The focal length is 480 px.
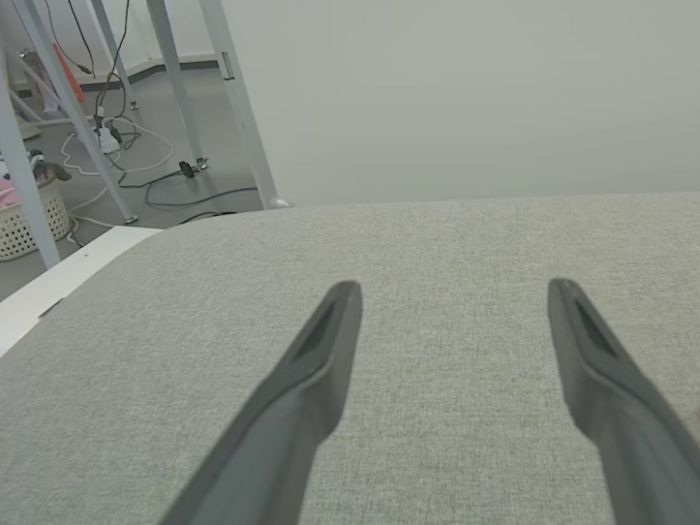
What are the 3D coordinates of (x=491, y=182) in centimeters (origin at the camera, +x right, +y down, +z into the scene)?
(19.6, -11.3, 63.4)

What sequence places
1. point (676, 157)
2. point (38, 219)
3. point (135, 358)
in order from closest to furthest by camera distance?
point (135, 358) → point (676, 157) → point (38, 219)

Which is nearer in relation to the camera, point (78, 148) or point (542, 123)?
point (542, 123)

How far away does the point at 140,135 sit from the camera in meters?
2.095

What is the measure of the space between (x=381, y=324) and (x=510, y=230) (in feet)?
0.448

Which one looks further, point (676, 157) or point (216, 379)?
point (676, 157)

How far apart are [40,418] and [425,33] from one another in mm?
514

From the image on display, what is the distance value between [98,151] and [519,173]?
111.5 cm

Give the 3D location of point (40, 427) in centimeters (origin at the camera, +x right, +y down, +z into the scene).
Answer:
(-16.7, 9.0, 28.3)

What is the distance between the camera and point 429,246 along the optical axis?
1.137 ft

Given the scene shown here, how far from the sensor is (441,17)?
1.752ft

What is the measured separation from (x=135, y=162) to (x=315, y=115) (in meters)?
1.374

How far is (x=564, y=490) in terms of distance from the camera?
179 millimetres

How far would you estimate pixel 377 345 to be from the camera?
0.271 metres

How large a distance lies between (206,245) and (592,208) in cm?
32.7

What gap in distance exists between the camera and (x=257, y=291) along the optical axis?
13.58 inches

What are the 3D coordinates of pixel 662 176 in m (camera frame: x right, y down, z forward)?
(0.407, -0.114, 0.556)

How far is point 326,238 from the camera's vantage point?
0.391 metres

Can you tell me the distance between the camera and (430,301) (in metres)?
0.290

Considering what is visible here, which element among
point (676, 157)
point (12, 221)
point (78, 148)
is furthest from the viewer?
point (78, 148)

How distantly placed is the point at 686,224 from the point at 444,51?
35.8cm

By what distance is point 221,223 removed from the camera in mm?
470

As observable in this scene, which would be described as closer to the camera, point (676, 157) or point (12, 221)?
point (676, 157)
